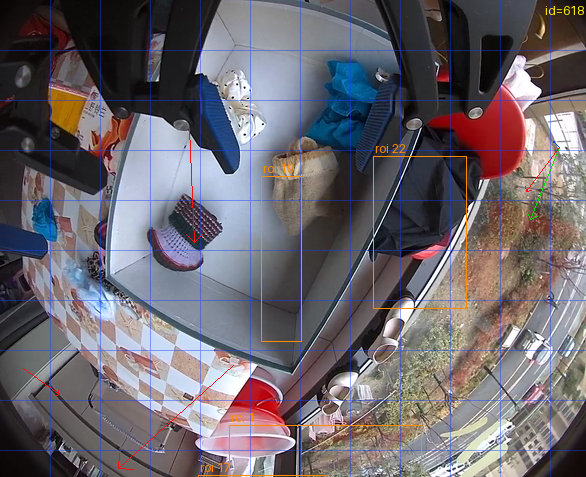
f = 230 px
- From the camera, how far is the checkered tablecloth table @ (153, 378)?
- The camera is 12.6 inches from the checkered tablecloth table @ (153, 378).
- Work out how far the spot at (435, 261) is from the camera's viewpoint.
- Depth: 24.7 inches.
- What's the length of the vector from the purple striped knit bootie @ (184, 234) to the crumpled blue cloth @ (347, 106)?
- It comes to 8.6 inches.
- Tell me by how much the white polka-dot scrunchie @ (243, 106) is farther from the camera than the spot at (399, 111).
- Looks like 6.2 inches.
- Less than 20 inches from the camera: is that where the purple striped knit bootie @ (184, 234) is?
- yes
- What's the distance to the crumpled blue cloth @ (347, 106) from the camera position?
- 7.7 inches or so.
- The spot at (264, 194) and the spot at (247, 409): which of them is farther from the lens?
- Looks like the spot at (247, 409).
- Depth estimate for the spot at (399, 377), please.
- That's 58.6 inches.
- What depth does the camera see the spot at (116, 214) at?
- Maybe 6.4 inches.
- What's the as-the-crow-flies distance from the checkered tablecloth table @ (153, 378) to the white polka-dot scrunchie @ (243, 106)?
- I get 20.8 inches.
